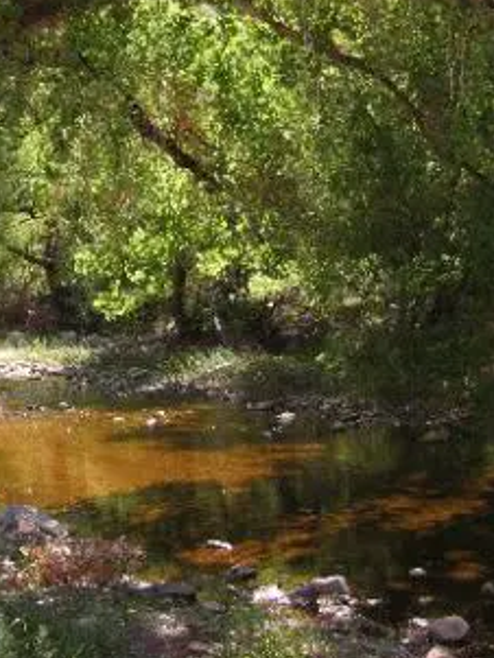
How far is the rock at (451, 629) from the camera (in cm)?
903.5
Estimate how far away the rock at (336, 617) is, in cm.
966.4
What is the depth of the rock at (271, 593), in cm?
1014.8
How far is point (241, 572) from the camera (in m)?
10.984
